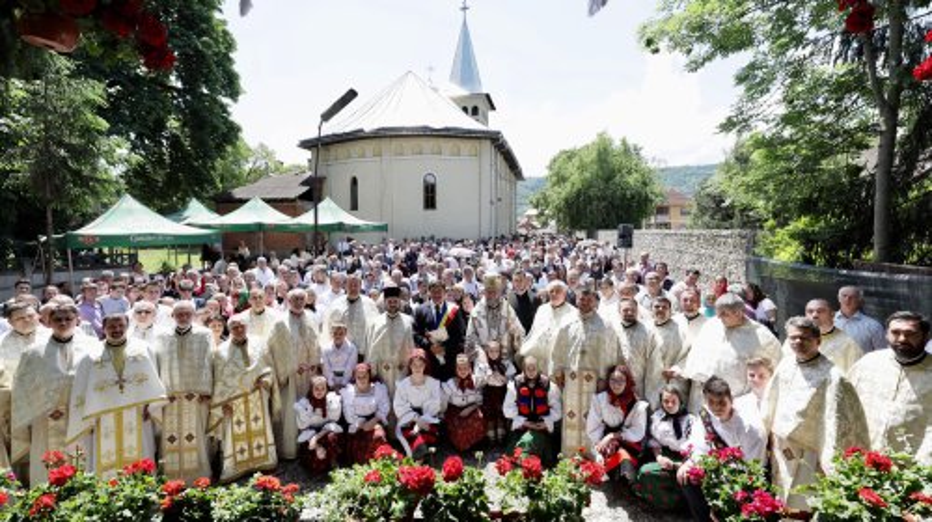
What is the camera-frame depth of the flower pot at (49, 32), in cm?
163.4
